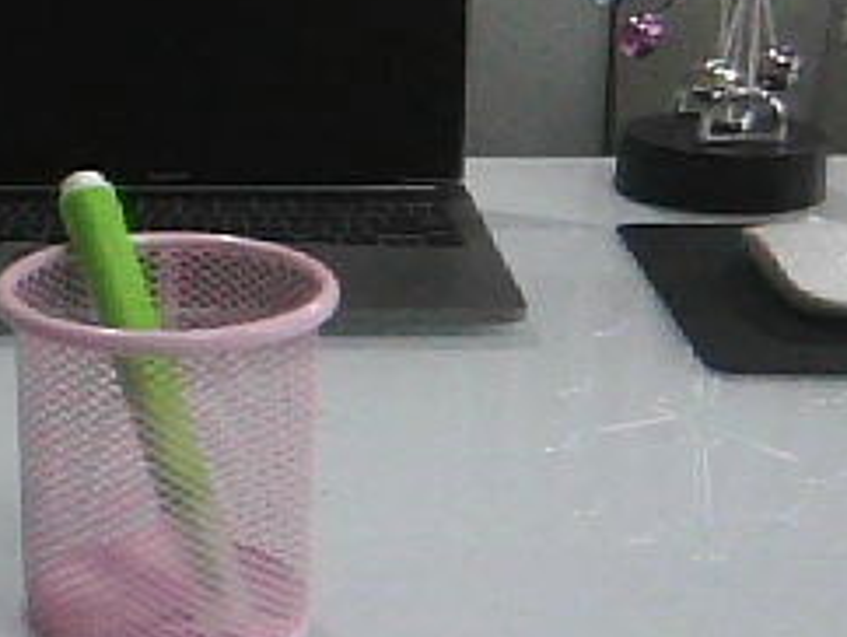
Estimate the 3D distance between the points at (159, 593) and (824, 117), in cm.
81.0
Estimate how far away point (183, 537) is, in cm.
43.7
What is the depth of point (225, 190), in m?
0.892
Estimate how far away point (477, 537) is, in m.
0.541
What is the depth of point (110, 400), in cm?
42.4
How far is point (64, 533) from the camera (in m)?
0.447
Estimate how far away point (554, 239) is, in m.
0.845
